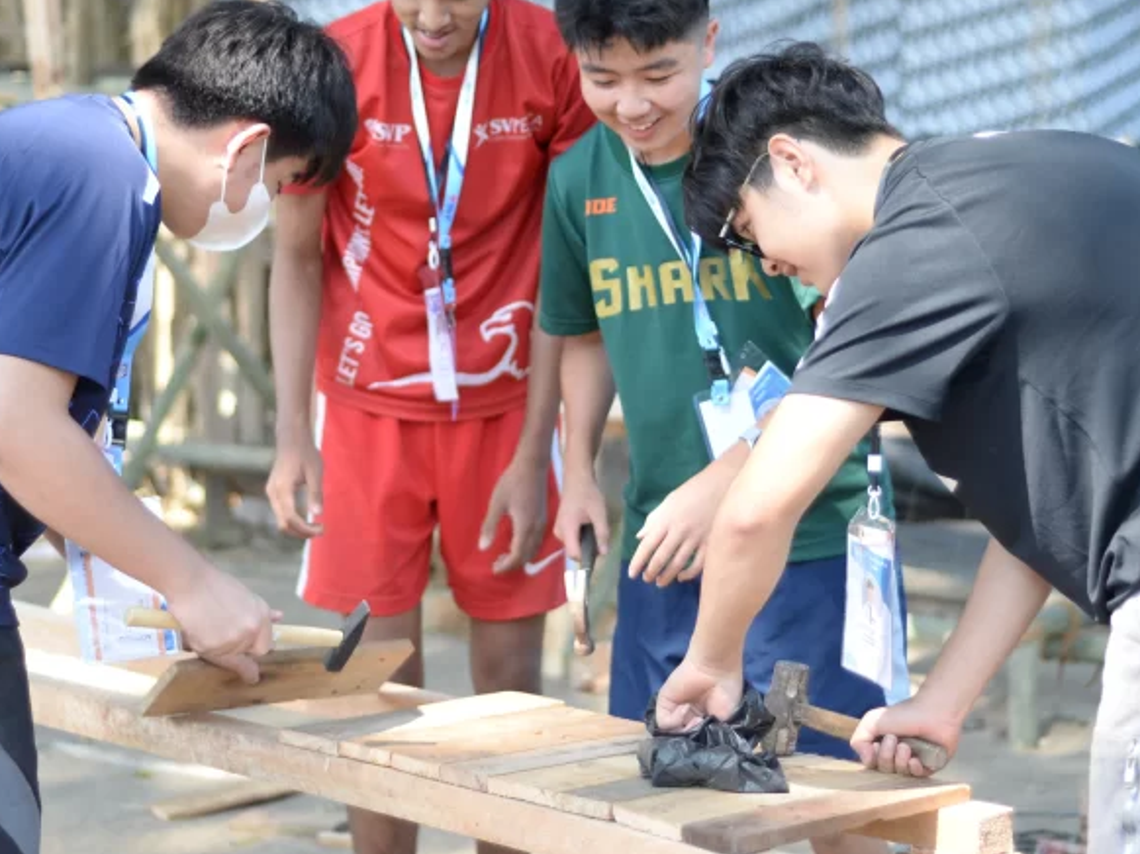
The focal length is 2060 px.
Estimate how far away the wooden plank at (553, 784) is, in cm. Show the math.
Edge pixels: (487, 791), (638, 771)
Physical size ≈ 19.0 cm
Size in the image = √((638 - 487)² + (791 - 771)²) = 152 px
Depth = focal length · physical size / size in the image = 2060 · 19.0 / 152 = 257.5 cm
